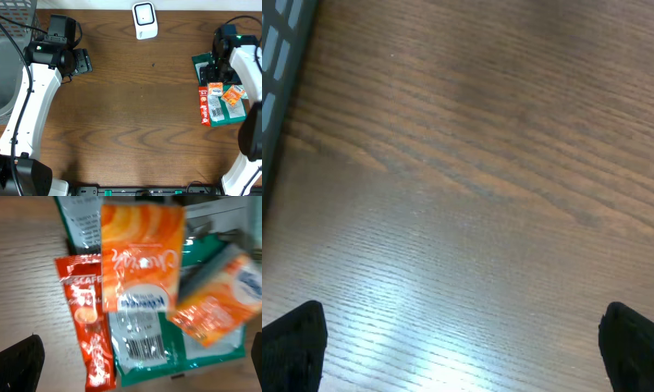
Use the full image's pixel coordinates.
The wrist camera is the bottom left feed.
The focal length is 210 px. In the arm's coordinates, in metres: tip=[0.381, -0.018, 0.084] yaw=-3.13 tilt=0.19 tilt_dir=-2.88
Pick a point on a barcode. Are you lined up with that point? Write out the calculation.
Barcode: pixel (146, 346)
Spot straight below the gripper: (130, 301)
Gap right in the picture ~ 0.016 m
Gap up in the picture ~ -0.065 m
Picture right, in the arm's axes = (cos(yaw), sin(yaw)) = (cos(-3.13), sin(-3.13)) = (-1.000, -0.012)
Picture up, in the arm's axes = (-sin(yaw), cos(yaw)) = (0.012, -1.000)
Move = gap right * picture right + gap up * picture up = 0.016 * (-1.000, -0.012) + (-0.065) * (0.012, -1.000) = (-0.017, 0.065) m
New position = tip + move = (0.381, -0.018) + (-0.017, 0.065) = (0.364, 0.047) m
Length of the move = sqrt((-0.017)**2 + 0.065**2) = 0.067 m
Lined up (within 0.02 m)? 0.067 >= 0.02, so no
